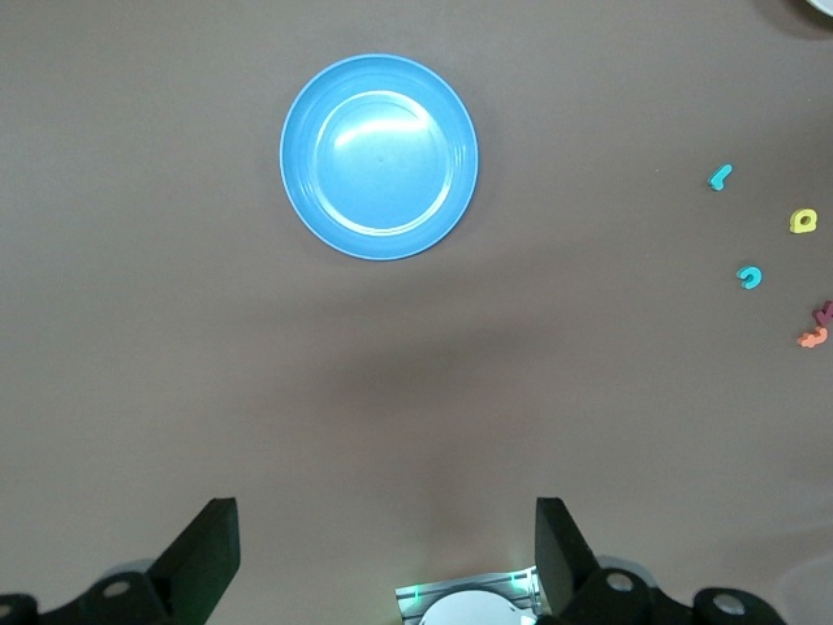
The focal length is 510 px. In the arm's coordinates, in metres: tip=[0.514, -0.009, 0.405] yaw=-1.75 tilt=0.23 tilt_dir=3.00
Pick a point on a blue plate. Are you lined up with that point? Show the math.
Blue plate: pixel (378, 137)
Going straight down, the gripper lands at: (407, 258)
Gap right in the picture ≈ -0.026 m
Gap up in the picture ≈ 0.127 m
Picture right, in the arm's axes = (cos(yaw), sin(yaw)) = (cos(-1.75), sin(-1.75)) = (-0.178, -0.984)
Picture up, in the arm's axes = (-sin(yaw), cos(yaw)) = (0.984, -0.178)
Move = gap right · picture right + gap up · picture up = -0.026 · (-0.178, -0.984) + 0.127 · (0.984, -0.178) = (0.130, 0.003) m
Goal = tip + move = (0.514, -0.009) + (0.130, 0.003) = (0.644, -0.006) m
Length of the move = √(0.130² + 0.003²) = 0.130 m
Lined up (within 0.02 m)? 0.130 ≥ 0.02, so no
